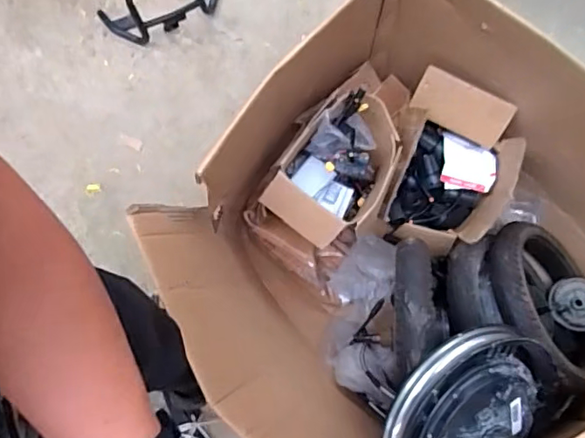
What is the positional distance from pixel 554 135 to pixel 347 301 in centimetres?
55.8

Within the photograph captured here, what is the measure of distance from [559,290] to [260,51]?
94.6cm

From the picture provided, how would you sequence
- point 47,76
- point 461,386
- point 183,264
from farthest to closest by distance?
1. point 47,76
2. point 183,264
3. point 461,386

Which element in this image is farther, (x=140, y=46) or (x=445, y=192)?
(x=140, y=46)

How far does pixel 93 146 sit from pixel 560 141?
1094 mm

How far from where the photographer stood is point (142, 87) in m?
1.456

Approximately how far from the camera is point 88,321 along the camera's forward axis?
297mm

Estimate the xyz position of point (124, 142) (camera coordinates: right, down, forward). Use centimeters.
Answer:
(-42.2, -19.0, 141.1)

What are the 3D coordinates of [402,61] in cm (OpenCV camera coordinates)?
(22.6, -32.0, 110.7)

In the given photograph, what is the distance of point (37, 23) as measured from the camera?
59.68 inches

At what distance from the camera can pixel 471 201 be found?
115.4cm

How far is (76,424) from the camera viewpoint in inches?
11.87

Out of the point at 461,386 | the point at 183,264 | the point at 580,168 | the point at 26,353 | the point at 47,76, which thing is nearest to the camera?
the point at 26,353

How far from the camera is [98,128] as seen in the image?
143.0 cm

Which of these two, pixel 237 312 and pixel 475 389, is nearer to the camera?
pixel 475 389

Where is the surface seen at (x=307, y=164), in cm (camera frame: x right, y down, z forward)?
(3.4, -11.4, 114.8)

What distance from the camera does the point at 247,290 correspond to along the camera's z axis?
108.5 cm

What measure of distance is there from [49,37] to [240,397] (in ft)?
3.759

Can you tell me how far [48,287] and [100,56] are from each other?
1.332m

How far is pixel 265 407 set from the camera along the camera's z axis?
863 millimetres

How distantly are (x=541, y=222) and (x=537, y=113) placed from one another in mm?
302

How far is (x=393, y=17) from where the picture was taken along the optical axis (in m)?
1.016

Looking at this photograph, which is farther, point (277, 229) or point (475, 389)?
point (277, 229)
